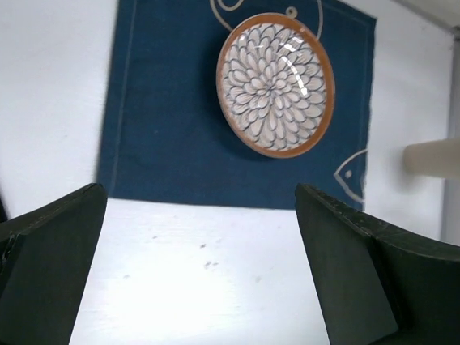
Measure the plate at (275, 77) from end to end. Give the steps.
Physical span ≈ 20.4 cm
Endpoints: (275, 14), (275, 157)
Apparent span = 157 - 14 = 143 px
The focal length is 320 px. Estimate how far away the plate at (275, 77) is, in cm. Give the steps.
Depth = focal length * physical span / apparent span = 320 * 20.4 / 143 = 45.7 cm
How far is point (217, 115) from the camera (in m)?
0.441
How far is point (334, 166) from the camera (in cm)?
53.9
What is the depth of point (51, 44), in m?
0.352
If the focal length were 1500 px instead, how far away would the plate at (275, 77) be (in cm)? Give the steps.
Depth = focal length * physical span / apparent span = 1500 * 20.4 / 143 = 214.0 cm
